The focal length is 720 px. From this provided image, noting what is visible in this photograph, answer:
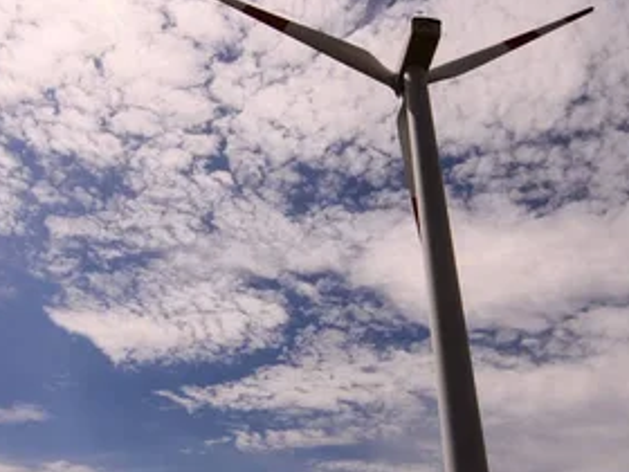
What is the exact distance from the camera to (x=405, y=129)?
2290 inches

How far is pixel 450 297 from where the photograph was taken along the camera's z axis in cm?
4586

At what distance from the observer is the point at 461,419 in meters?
42.1

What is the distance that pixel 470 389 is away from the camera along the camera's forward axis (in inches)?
1693

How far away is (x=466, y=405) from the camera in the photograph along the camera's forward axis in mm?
42458

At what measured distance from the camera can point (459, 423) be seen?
42.0 m
